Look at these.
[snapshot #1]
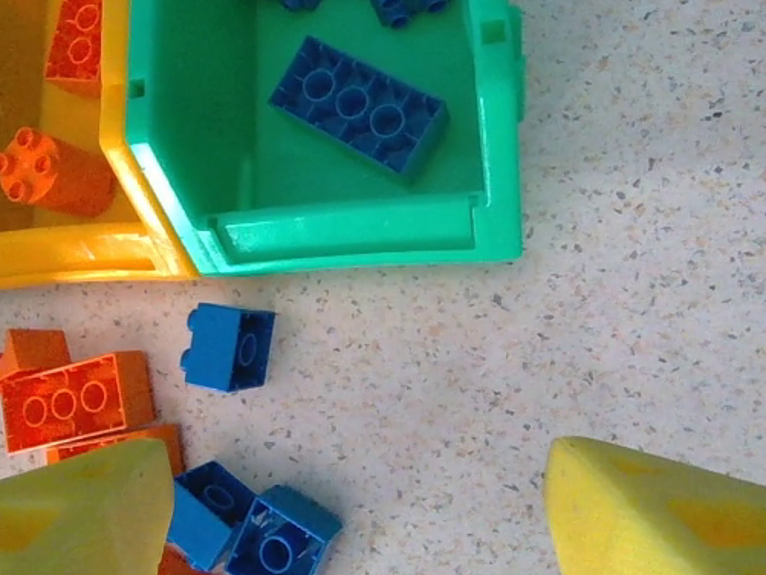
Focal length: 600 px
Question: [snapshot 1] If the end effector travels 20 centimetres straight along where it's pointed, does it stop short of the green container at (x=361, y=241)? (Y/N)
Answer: N

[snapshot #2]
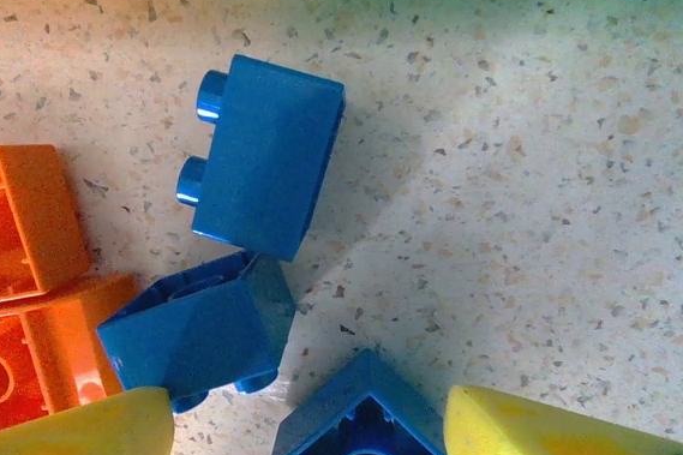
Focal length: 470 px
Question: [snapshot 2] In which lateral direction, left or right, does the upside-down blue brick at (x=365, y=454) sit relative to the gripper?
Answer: right

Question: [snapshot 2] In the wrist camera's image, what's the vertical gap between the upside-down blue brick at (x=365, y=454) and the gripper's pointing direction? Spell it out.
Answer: two centimetres down

